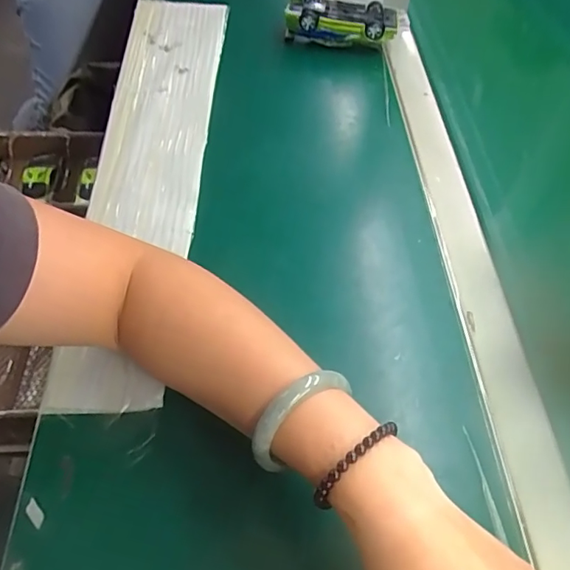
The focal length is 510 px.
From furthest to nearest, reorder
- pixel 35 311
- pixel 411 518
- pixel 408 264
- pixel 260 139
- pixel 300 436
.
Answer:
pixel 260 139, pixel 408 264, pixel 35 311, pixel 300 436, pixel 411 518

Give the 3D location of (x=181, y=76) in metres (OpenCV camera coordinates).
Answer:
(-0.110, -0.226, 0.571)

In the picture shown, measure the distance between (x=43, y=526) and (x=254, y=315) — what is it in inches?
6.79

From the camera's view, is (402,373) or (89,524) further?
(402,373)

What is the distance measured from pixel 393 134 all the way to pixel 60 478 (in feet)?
1.392

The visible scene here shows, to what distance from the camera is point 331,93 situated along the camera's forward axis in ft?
1.891

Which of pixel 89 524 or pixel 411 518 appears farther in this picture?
pixel 89 524

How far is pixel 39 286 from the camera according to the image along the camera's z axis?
0.929ft

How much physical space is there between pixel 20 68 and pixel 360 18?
1.667 meters

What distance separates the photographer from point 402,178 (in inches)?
19.05

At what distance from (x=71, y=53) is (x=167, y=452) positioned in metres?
1.133

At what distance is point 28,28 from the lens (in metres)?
1.131

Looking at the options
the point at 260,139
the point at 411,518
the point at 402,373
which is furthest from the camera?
the point at 260,139

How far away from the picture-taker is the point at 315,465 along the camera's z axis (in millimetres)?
244

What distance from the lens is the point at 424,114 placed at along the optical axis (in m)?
0.553

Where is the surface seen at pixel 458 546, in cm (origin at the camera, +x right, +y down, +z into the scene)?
(7.7, 11.6, 21.8)

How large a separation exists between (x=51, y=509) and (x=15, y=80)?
6.388 feet

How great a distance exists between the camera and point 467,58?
3.820 feet

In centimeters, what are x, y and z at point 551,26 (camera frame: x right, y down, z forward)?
(50.9, -49.4, 95.1)

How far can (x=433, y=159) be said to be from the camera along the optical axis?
519 mm

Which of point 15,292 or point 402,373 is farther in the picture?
point 402,373

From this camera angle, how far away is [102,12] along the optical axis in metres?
1.150

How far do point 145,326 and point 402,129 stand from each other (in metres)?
0.356
